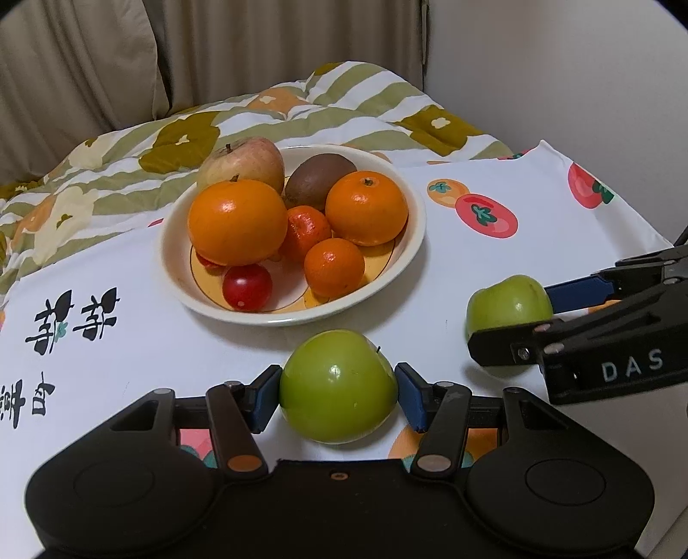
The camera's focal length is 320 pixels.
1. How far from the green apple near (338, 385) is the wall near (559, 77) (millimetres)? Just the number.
933
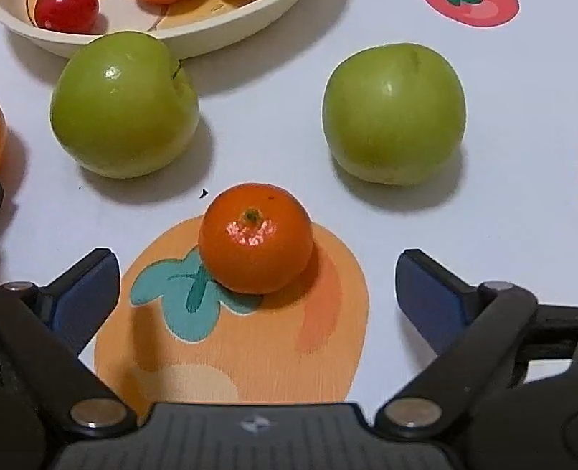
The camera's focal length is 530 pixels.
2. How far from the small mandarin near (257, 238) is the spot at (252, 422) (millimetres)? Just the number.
104
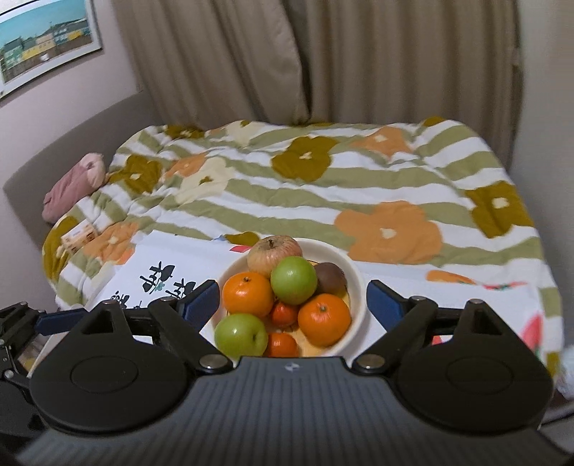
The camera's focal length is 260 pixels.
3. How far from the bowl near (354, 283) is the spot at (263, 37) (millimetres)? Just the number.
1114
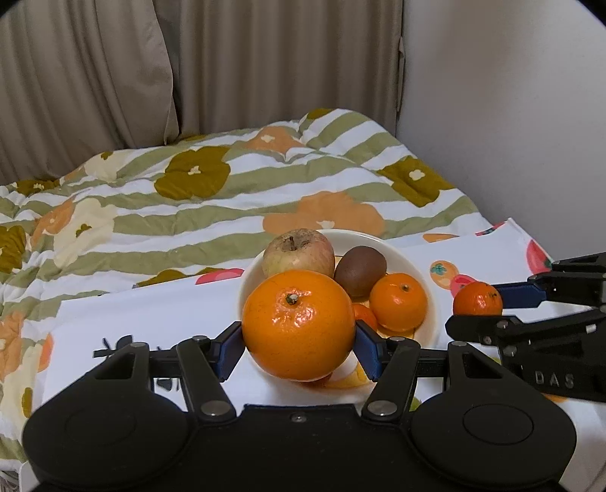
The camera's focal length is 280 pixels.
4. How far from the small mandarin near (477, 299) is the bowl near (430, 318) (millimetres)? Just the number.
101
